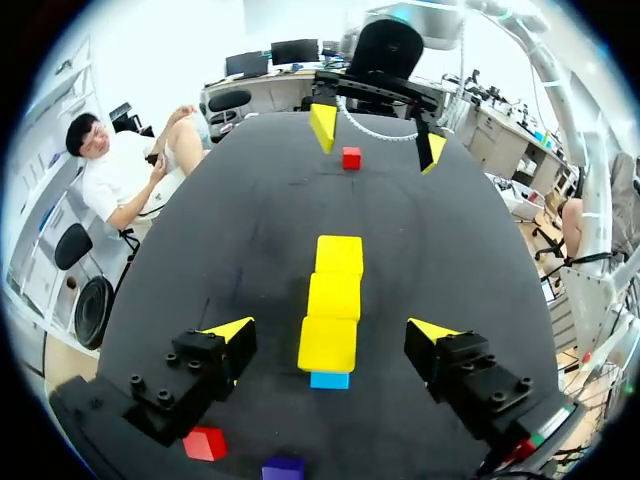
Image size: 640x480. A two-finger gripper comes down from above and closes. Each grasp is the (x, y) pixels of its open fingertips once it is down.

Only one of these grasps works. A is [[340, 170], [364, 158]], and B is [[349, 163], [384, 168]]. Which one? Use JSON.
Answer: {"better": "A", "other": "finger_hits_object"}

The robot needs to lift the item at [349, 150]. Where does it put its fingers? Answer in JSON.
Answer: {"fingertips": [[336, 161], [364, 163]]}

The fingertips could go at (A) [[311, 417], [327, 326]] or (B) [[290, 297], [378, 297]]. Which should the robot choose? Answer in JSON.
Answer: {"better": "B", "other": "finger_hits_object"}

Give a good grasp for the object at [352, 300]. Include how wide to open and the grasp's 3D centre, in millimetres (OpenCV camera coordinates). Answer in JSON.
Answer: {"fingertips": [[296, 307], [369, 315]], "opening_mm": 54, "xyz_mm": [2, 49, 148]}

